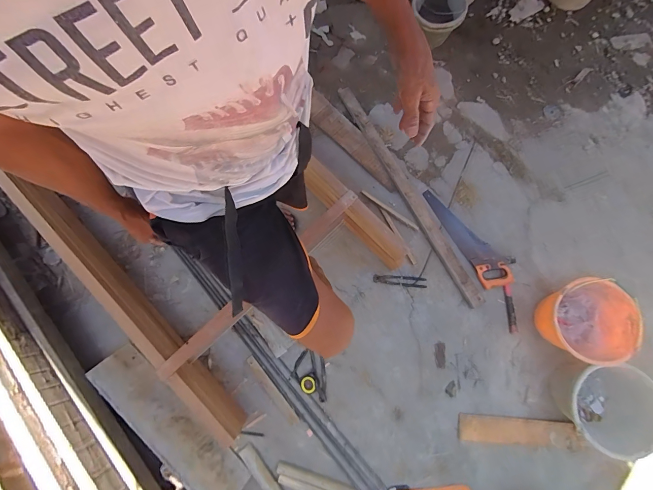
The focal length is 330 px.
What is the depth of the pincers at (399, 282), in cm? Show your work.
Edge pixels: (373, 279), (425, 283)
Real size ~ 22.2 cm
Size in the image = sqrt((425 - 373)**2 + (283 - 279)**2) = 52 px
Distance = focal length * real size / size in the image = 330 * 22.2 / 52 = 140.9 cm
